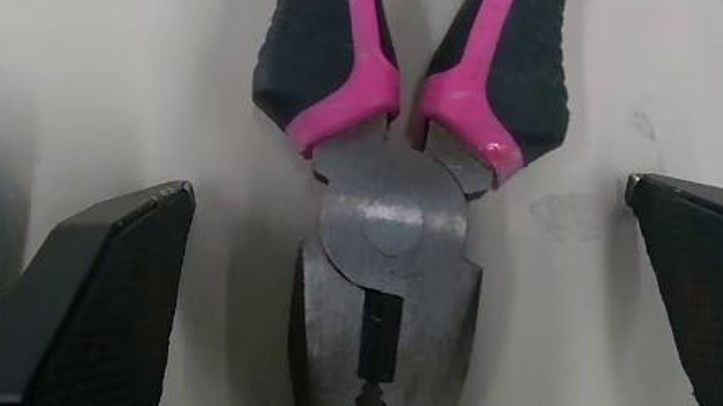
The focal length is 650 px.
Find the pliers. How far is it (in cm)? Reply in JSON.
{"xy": [386, 285], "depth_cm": 8.7}
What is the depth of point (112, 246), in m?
0.071
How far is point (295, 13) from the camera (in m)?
0.098
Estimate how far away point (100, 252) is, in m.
0.069
